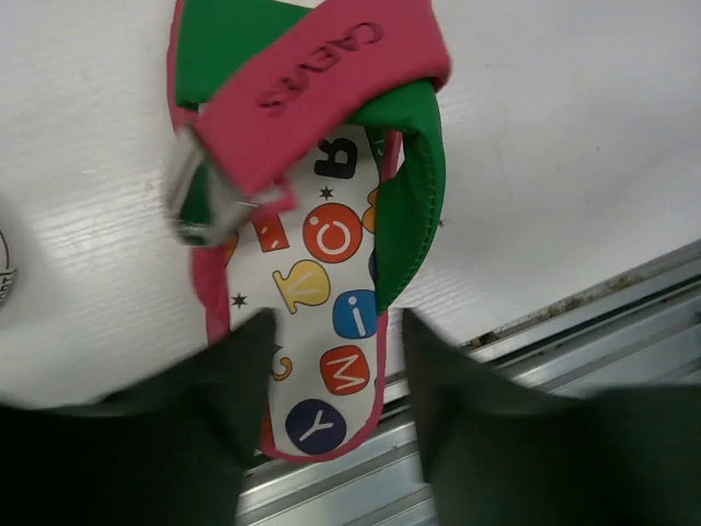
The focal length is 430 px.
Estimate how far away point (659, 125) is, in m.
0.27
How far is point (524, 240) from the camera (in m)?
0.25
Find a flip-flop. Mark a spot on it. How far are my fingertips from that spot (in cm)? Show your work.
Where the fingertips would meet: pixel (336, 315), depth ≈ 14.9 cm
Flip-flop: pixel (280, 73), depth ≈ 14.1 cm
Forward = object depth − fingertip depth = 14.1 − 14.9 = -0.8 cm
Right of the fingertips ≈ -1.8 cm
Down from the fingertips ≈ -8.0 cm
Straight-line distance = √(forward² + right² + down²) = √((-0.8)² + (-1.8)² + (-8.0)²) = 8.2 cm
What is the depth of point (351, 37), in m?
0.14
